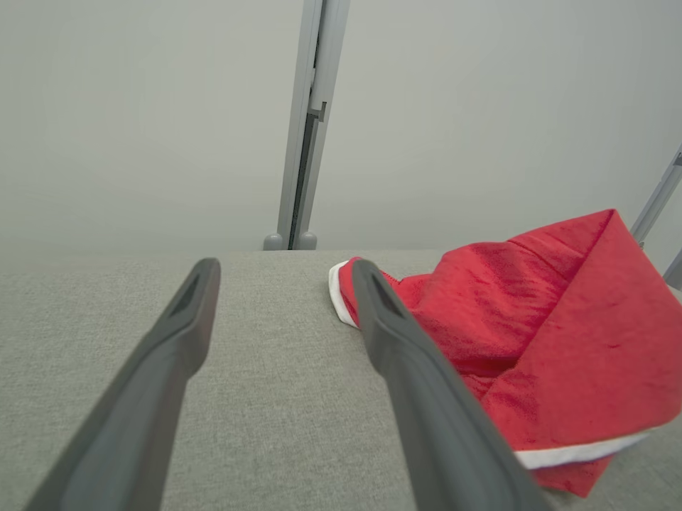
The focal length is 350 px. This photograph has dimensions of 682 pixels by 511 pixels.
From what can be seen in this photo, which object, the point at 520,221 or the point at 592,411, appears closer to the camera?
the point at 592,411

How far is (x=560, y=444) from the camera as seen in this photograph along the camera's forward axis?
194 mm

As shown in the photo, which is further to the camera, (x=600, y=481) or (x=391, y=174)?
(x=391, y=174)

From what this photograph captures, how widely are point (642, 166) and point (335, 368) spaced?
1.088 m

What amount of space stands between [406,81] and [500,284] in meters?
0.514

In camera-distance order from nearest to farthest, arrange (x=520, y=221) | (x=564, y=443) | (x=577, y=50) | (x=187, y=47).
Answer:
(x=564, y=443)
(x=187, y=47)
(x=577, y=50)
(x=520, y=221)

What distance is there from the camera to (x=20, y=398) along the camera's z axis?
18.0cm

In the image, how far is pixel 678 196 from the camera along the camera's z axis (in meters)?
0.975

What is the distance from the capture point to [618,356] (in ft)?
0.687

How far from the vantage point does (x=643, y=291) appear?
217 millimetres

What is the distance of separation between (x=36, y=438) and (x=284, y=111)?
21.48 inches

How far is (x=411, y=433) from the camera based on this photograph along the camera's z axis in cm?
6.6

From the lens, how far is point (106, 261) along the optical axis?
31.5cm

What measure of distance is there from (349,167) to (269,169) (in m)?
0.161

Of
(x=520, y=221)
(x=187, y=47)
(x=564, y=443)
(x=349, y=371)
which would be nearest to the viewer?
(x=564, y=443)

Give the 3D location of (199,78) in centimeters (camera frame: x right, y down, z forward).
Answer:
(-21.8, -27.5, 50.1)

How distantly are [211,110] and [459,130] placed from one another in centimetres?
48.8

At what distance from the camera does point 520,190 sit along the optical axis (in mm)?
861

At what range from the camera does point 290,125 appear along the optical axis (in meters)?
0.596

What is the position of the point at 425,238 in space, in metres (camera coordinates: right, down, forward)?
(0.196, -0.041, 0.848)

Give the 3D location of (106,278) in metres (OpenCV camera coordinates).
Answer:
(-0.213, 0.022, 0.291)

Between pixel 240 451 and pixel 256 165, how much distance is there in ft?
1.676

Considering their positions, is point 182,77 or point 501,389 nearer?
point 501,389
